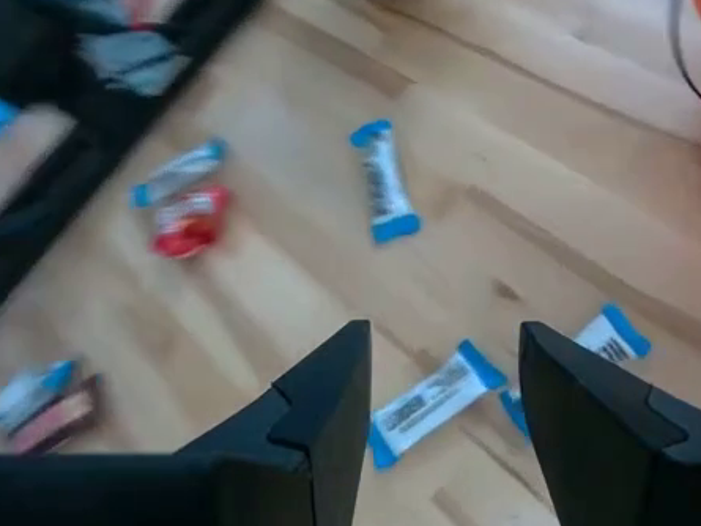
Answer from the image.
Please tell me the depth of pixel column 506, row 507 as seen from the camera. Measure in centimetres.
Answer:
About 28.2 centimetres
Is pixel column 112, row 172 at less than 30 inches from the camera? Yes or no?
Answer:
Yes
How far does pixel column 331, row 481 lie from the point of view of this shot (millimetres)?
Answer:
About 67 millimetres
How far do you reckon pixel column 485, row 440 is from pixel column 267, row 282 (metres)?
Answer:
About 0.198 metres
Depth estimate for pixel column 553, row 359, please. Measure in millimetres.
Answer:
About 84 millimetres
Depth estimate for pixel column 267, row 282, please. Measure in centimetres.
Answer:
About 40.0 centimetres
